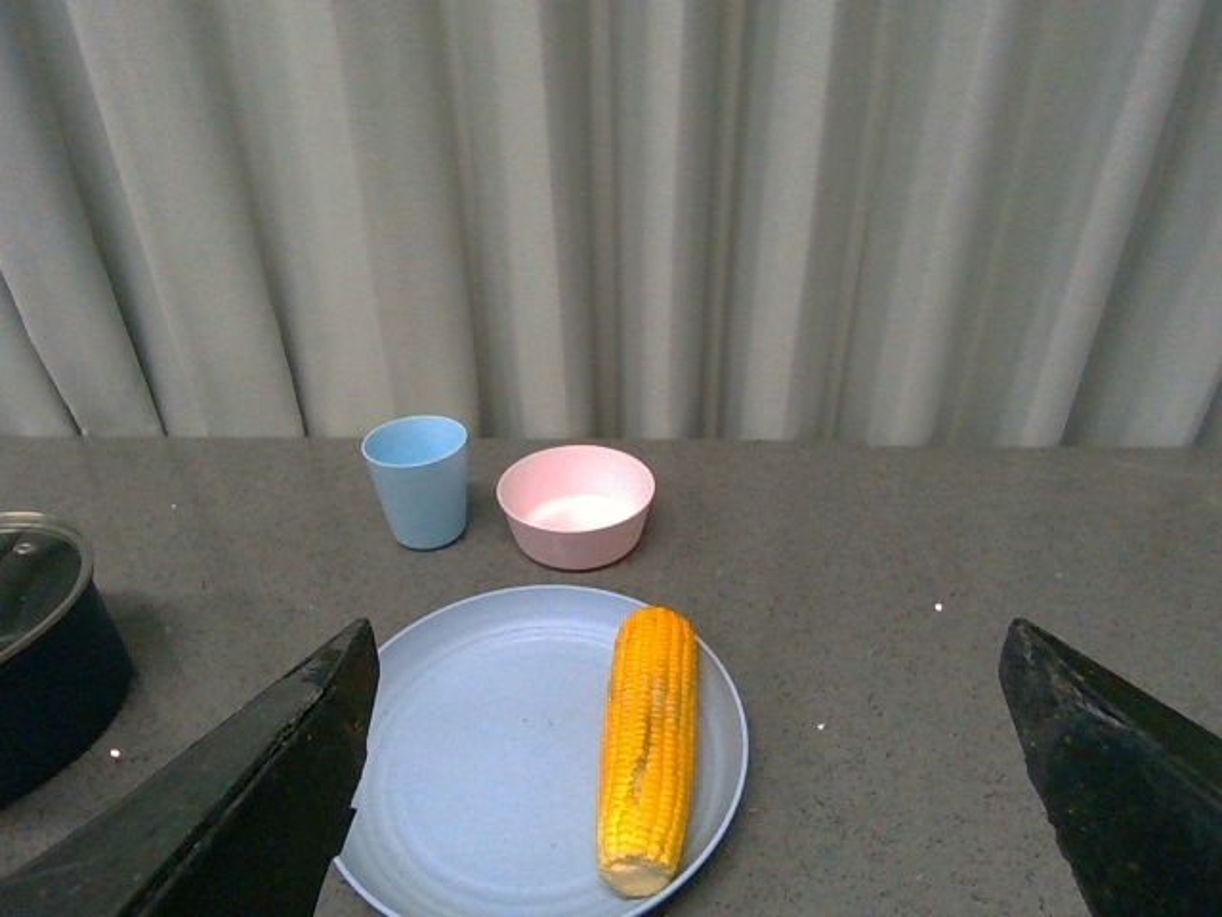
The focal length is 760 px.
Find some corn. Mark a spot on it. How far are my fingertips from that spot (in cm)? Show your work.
Where the fingertips would meet: at (671, 638), depth: about 10.0 cm
Corn: at (646, 774), depth: about 35.9 cm
Forward = object depth - fingertip depth = 35.9 - 10.0 = 25.9 cm
Right of the fingertips: about 0.8 cm
Down from the fingertips: about 12.3 cm
Straight-line distance = sqrt(forward^2 + right^2 + down^2) = sqrt(25.9^2 + 0.8^2 + 12.3^2) = 28.7 cm
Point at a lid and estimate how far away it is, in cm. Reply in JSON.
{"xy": [44, 549], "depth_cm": 47.1}
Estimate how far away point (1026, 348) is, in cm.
70.0
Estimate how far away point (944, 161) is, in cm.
61.0
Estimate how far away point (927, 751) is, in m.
0.422
